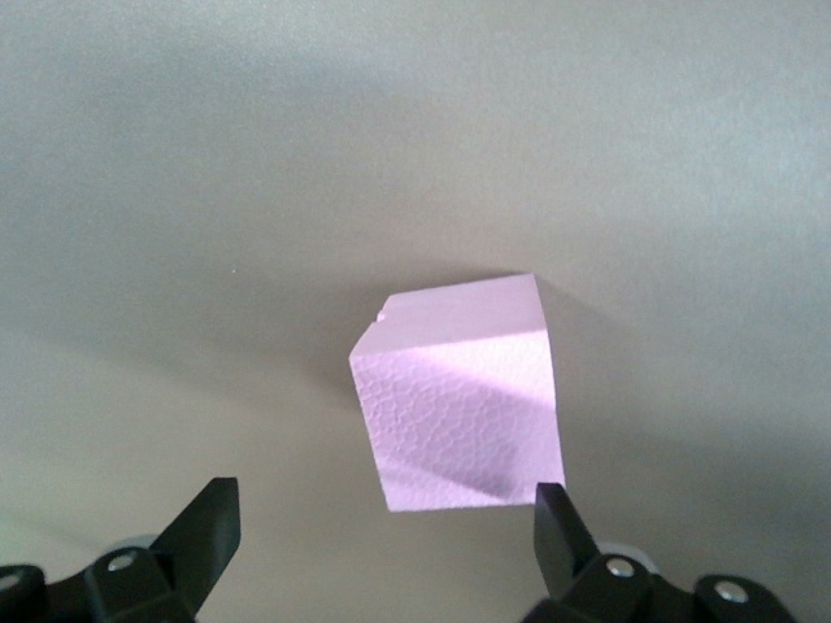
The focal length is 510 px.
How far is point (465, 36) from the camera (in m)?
0.17
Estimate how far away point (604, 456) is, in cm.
22.1
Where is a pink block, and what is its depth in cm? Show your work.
Position in the image: (451, 364)
Opposite edges: (364, 414), (553, 384)
Size in the image = √((553 − 364)² + (414 − 384)²) = 191 px
Physical size ≈ 5.5 cm
Distance from the camera = focal length × physical size / size in the image = 510 × 5.5 / 191 = 14.7 cm
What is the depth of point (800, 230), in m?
0.18
